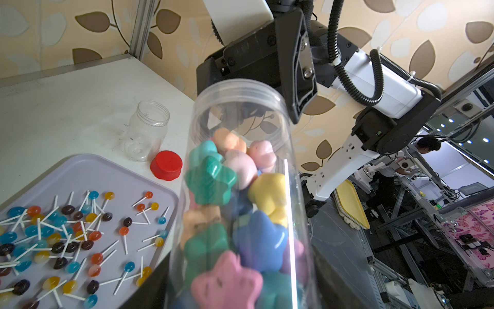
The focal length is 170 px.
Can you tell me if the red lid is right or left of the lilac tray at pixel x=86, y=172 in this shot? Answer in JSON.

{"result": "right"}

Horizontally speaking, does the jar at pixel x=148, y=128 need to move left or right to be in the middle of the image? Answer in JSON.

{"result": "right"}

